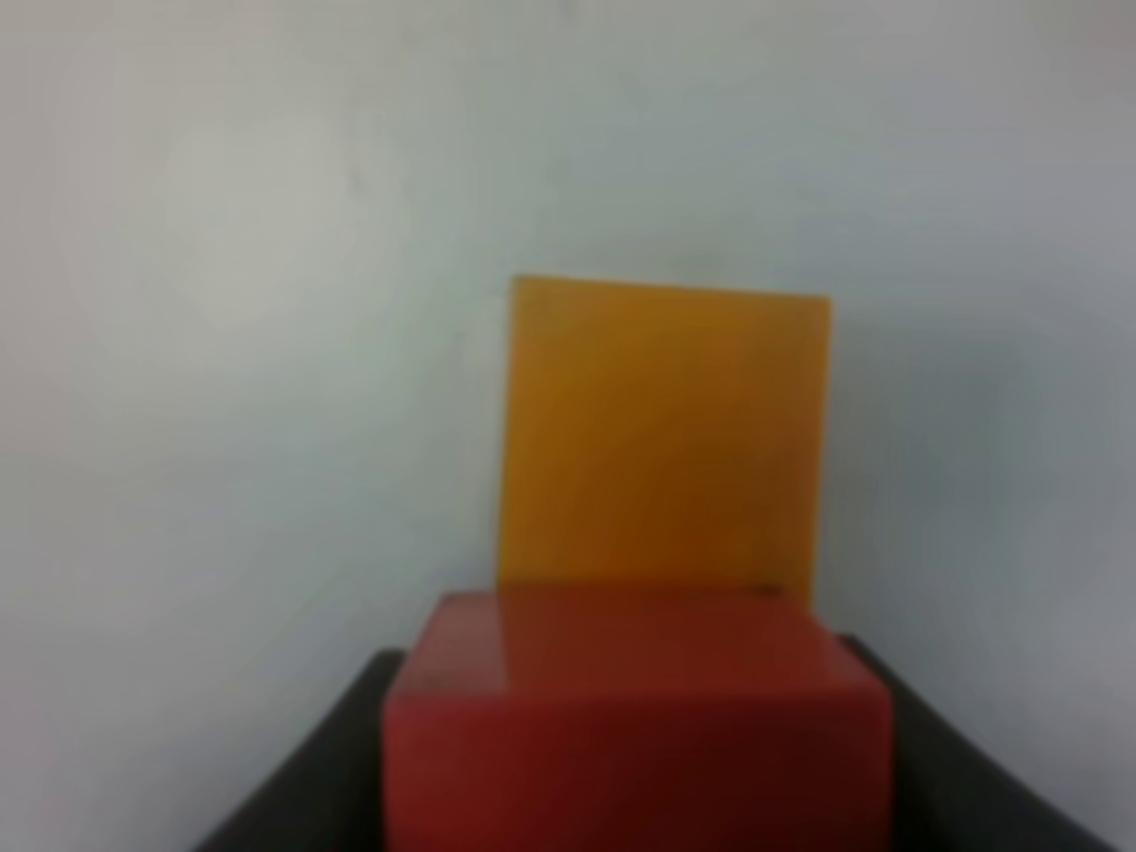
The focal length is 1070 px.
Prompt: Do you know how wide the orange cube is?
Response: About 4.1 centimeters across.

